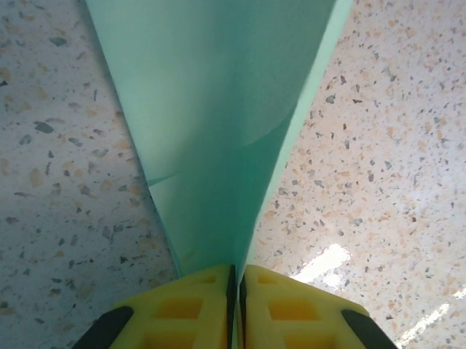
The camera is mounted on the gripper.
Q1. Across and up/down, how far is the paper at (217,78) from where the TCP is pointing (inches)? No need to be exact.
A1. left: 0 and up: 2

